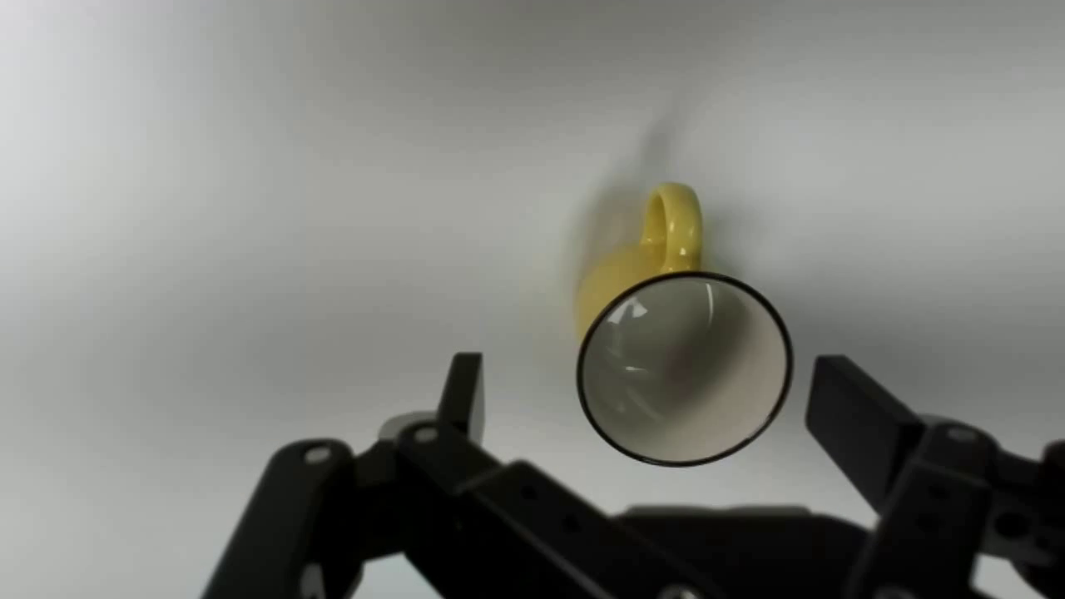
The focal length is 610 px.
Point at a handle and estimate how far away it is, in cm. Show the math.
Location: (671, 221)
Edges: (671, 183), (671, 271)
Span in the image = 271 - 183 = 88 px
True span ≈ 4.0 cm
Distance = focal length · true span / span in the image = 610 · 4.0 / 88 = 27.7 cm
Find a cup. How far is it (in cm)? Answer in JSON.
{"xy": [686, 358], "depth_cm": 34.8}
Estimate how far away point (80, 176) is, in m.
0.327
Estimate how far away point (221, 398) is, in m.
0.373
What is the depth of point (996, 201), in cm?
32.5
